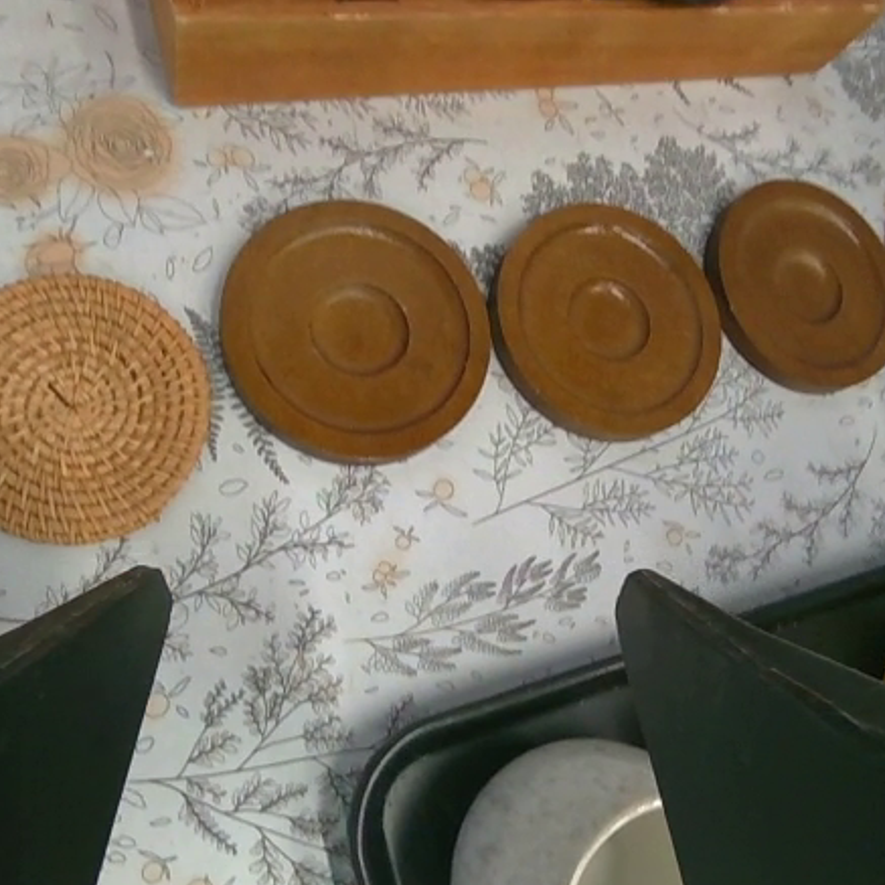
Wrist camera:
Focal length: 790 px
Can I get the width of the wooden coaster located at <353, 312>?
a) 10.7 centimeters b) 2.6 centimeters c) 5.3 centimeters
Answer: a)
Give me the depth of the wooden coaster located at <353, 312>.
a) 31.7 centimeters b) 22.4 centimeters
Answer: a)
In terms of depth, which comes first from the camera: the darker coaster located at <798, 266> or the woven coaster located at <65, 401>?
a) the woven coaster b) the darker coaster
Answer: a)
